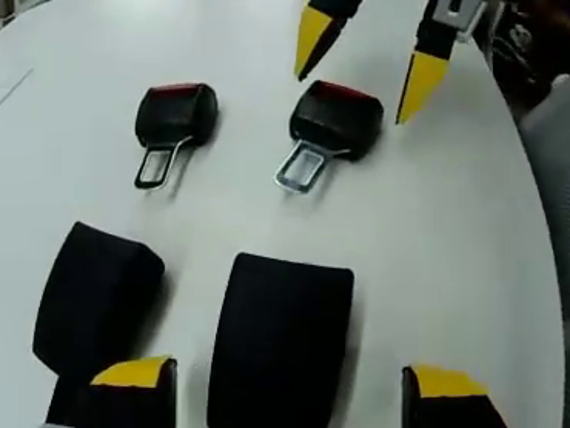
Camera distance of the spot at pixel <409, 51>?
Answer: around 10 inches
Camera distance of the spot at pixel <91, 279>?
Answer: around 5 inches
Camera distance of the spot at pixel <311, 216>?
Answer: around 7 inches
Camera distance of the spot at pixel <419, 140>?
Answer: around 8 inches
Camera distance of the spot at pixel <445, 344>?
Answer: around 5 inches
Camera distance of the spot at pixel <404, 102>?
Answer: around 7 inches
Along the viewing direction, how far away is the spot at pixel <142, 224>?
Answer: around 6 inches
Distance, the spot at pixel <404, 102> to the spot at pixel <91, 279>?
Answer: around 7 inches
